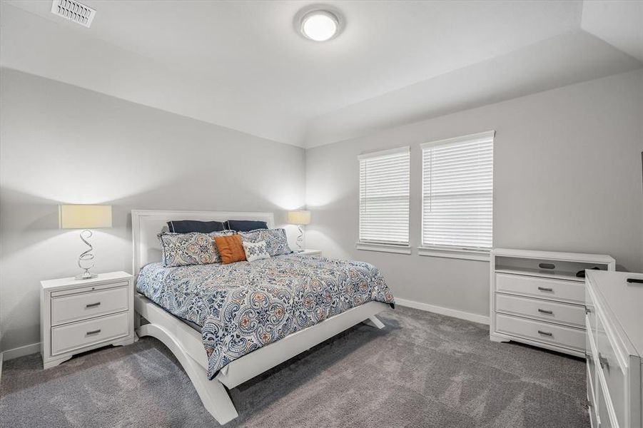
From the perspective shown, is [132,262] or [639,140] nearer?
[639,140]

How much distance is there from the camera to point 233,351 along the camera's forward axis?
1.69 m

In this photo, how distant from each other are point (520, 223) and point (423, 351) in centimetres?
166

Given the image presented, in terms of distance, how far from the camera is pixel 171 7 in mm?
2170

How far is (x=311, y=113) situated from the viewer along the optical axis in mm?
4391

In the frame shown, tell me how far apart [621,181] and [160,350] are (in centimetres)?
429

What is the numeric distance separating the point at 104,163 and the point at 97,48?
1.06 metres

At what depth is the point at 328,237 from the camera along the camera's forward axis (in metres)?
4.79

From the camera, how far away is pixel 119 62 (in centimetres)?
279

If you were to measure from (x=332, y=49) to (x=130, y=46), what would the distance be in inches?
72.7

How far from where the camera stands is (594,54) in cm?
246

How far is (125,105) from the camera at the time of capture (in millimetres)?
3117

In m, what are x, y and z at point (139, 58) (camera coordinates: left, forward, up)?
(1.77, 2.84, 1.52)

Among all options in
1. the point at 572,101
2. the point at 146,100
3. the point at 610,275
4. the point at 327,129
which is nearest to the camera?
the point at 610,275

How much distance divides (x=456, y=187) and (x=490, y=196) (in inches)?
14.8

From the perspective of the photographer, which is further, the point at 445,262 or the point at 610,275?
the point at 445,262

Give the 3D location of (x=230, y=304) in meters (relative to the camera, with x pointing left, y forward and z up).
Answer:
(0.57, 1.82, -0.56)

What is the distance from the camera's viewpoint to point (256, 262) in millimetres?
3084

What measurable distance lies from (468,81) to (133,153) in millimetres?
3682

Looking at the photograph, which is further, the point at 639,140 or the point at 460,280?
the point at 460,280

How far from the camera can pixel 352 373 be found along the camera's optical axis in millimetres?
2209

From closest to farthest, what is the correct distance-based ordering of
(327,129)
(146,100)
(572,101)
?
(572,101) < (146,100) < (327,129)

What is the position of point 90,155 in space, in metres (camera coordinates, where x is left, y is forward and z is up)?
(2.29, 2.88, 0.58)
